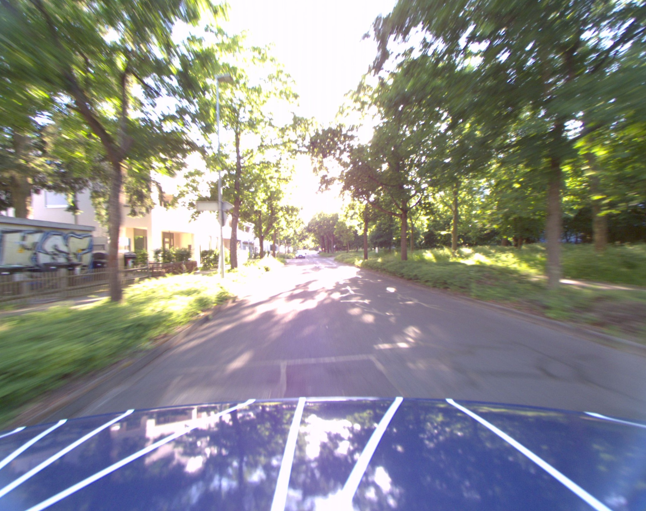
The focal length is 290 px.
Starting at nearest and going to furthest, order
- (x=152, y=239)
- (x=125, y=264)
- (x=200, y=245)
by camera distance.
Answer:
(x=125, y=264) < (x=152, y=239) < (x=200, y=245)

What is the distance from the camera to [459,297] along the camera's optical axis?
9.25 metres

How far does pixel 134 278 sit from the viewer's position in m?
12.5

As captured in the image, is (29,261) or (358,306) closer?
(358,306)

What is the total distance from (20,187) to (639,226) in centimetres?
4424

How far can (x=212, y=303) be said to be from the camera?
7.77 meters

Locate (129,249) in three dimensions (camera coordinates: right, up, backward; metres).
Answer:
(-14.00, 0.46, -19.75)

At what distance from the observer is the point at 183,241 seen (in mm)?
32391

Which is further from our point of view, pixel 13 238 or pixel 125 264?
pixel 125 264

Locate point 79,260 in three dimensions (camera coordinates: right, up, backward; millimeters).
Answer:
(-11499, -214, -12694)

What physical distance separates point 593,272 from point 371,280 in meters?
8.34

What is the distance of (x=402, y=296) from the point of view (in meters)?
10.2

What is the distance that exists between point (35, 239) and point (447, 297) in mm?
15564

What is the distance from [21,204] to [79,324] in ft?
49.0

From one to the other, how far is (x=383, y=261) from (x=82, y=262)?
18.5 metres

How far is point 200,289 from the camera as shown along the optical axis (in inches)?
338

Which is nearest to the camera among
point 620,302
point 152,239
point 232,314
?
point 620,302

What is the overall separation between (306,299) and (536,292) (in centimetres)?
663

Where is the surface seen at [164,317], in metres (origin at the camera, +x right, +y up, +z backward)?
(-3.17, -1.23, -5.53)

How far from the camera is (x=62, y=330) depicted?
13.4 ft

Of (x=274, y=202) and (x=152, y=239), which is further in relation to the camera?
(x=274, y=202)

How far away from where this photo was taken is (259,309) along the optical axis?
8424 millimetres

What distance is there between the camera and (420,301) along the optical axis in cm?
932
